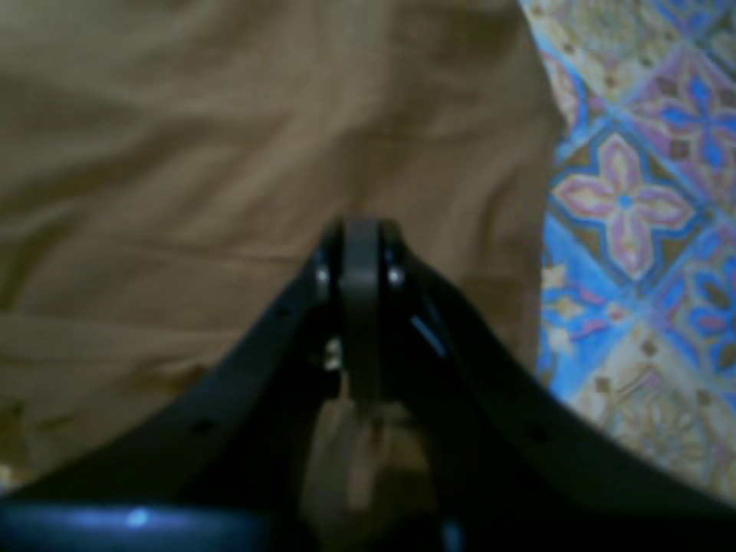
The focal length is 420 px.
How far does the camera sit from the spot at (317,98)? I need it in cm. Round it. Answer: roughly 22 cm
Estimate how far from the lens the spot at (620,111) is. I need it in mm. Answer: roughly 249 mm
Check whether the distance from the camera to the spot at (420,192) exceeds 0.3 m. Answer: nope
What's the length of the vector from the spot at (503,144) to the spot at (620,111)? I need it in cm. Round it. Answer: roughly 9 cm
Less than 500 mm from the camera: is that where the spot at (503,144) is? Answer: yep
